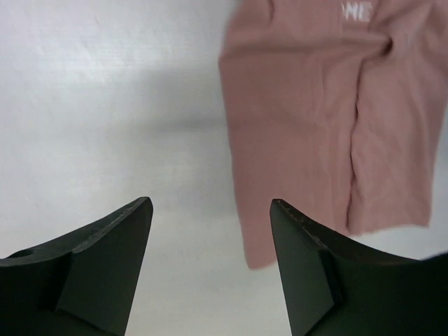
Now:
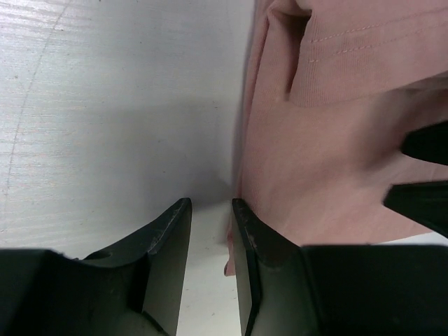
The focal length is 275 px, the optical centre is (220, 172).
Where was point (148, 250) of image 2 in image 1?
on the gripper
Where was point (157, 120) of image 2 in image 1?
[165, 77]
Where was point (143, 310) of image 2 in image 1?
on the gripper
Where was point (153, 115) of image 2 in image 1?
[163, 74]
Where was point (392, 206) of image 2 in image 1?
moved
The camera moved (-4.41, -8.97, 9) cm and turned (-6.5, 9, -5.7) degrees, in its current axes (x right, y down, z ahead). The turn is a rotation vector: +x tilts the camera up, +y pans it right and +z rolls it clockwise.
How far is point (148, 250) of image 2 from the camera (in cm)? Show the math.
Same point in image 1: it moves with the camera, so can't triangulate
Depth ≈ 7.6 cm
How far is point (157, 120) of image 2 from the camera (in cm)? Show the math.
Same point in image 1: (165, 77)
Lens distortion: small
With the camera's turn undone = (165, 77) rotated by (6.5, -9, 5.7) degrees = (127, 27)
Shift in y = 27 − 120 = -93 px
Pixels from centre = 27 − 172 = -145 px
Depth = (focal length × move down − pixels from centre × move ahead) ÷ shift = (275 × (-8.97) − (-145) × 9) ÷ (-93) = (-2466.75 − (-1305)) ÷ (-93) = -1161.75 ÷ (-93) = 12.5 cm
